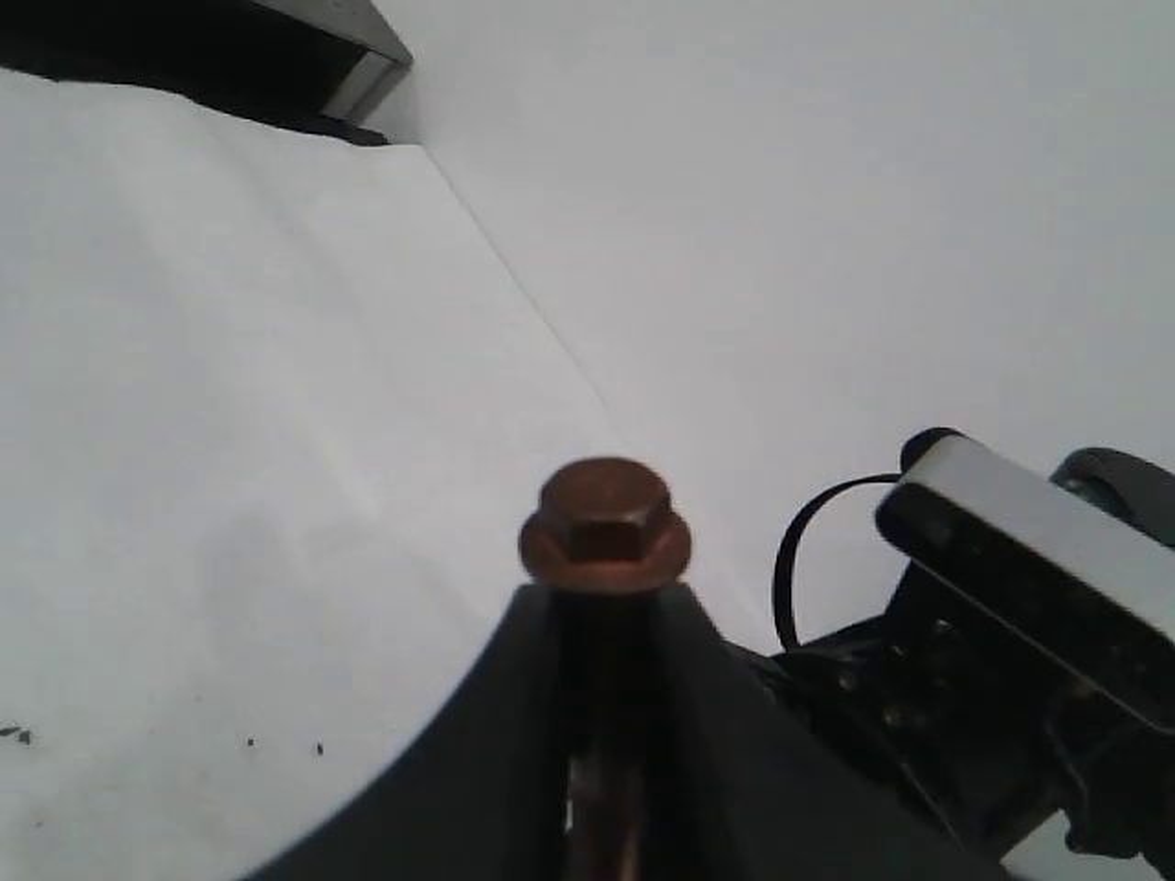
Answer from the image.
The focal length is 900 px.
### Hey, how wide's the copper bolt at (606, 533)?
1.9 cm

### camera to the copper bolt at (606, 533) distance pls
A. 10.0 cm
B. 6.2 cm
A

